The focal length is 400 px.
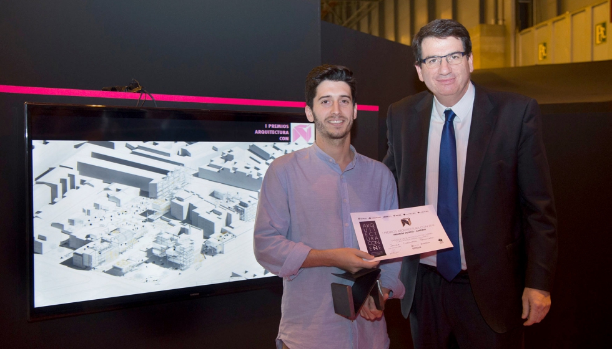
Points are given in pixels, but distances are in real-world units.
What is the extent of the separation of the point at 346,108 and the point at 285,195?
426 millimetres

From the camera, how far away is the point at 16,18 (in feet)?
5.70

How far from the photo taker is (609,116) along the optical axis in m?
3.09

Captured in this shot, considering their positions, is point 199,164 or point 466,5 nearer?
point 199,164

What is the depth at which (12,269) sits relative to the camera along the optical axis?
5.57ft

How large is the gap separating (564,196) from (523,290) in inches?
75.3

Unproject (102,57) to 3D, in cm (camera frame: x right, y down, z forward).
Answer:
(-96, -56, 191)

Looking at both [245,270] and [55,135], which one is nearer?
[55,135]

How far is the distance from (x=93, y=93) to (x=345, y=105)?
1152mm

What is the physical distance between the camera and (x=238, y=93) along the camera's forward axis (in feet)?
7.34

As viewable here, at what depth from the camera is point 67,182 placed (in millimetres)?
1679

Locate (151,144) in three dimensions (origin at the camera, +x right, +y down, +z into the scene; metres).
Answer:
(-0.71, -0.14, 1.83)

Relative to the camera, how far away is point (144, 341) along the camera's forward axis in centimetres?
196

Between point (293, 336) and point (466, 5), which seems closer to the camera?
point (293, 336)

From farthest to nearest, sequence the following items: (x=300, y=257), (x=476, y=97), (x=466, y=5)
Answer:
(x=466, y=5) → (x=476, y=97) → (x=300, y=257)

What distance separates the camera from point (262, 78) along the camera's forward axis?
7.55 feet

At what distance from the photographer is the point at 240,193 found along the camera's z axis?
2.04 metres

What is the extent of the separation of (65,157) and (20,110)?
297 mm

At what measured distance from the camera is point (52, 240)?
1.66m

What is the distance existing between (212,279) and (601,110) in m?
3.24

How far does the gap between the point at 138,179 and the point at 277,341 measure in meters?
0.93

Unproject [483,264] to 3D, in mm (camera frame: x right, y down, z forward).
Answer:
(690, 352, 1564)

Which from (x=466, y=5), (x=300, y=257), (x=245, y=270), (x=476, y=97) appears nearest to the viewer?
(x=300, y=257)
